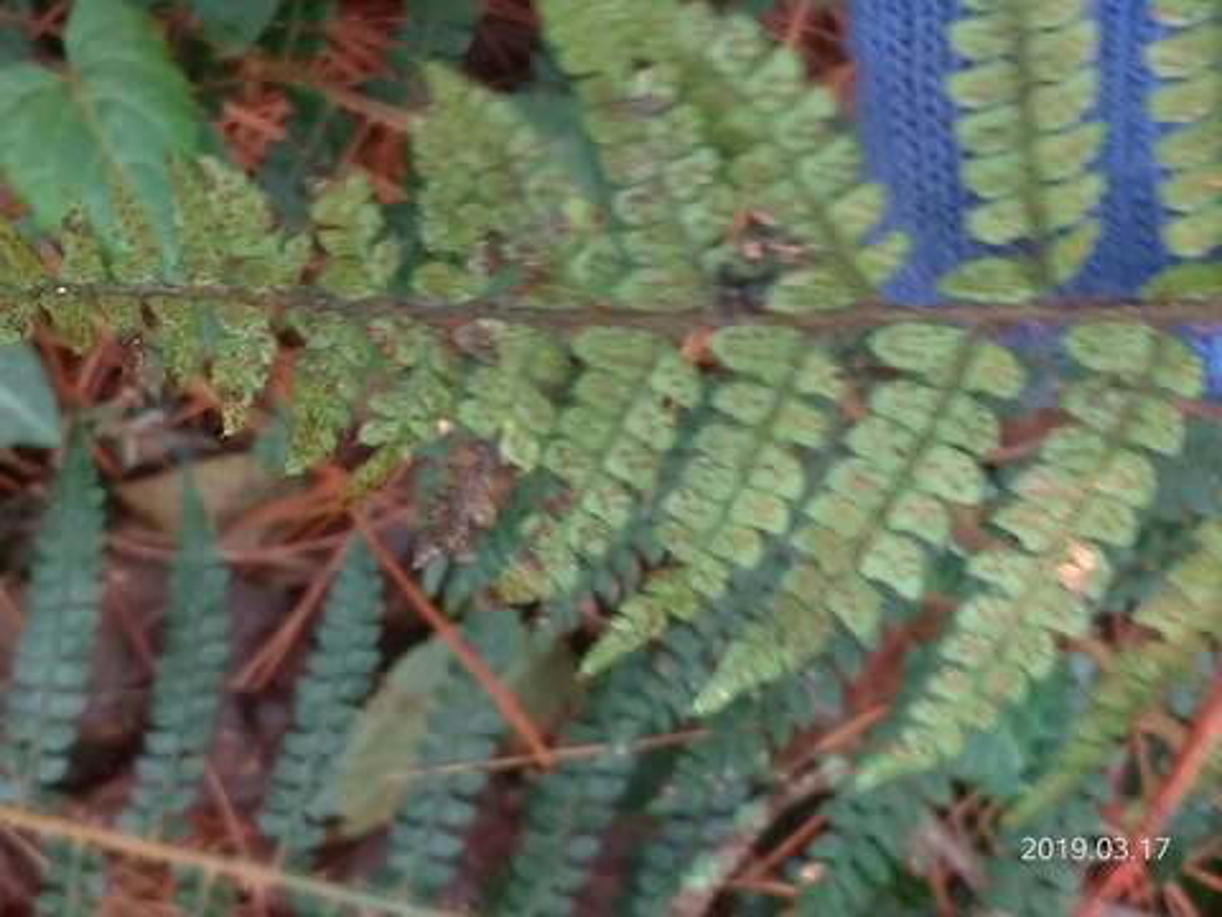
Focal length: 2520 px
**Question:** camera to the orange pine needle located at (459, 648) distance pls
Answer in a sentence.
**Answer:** It's about 0.352 metres away.

